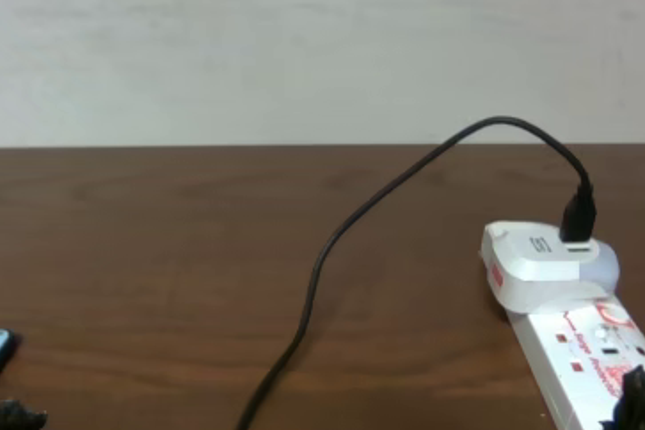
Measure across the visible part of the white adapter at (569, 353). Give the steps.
Actual span ≈ 6.3 cm
Edge pixels: (533, 370), (633, 324)
Apparent span = √((633 − 533)² + (370 − 324)²) = 110 px
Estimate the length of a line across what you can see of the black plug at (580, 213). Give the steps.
Actual span ≈ 3.4 cm
Edge pixels: (573, 242), (587, 186)
Apparent span = √((587 − 573)² + (242 − 186)²) = 58 px
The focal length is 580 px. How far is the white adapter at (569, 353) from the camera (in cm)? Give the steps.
Distance from the camera = focal length × actual span / apparent span = 580 × 6.3 / 110 = 33.2 cm
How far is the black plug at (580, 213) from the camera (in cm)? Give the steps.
Distance from the camera = focal length × actual span / apparent span = 580 × 3.4 / 58 = 34.0 cm
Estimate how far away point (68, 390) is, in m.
0.324
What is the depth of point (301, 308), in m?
0.383
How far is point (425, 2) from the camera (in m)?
0.532
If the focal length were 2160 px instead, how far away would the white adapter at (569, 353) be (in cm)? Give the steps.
Distance from the camera = focal length × actual span / apparent span = 2160 × 6.3 / 110 = 123.7 cm
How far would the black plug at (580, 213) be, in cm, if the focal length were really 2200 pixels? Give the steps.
Distance from the camera = focal length × actual span / apparent span = 2200 × 3.4 / 58 = 129.0 cm
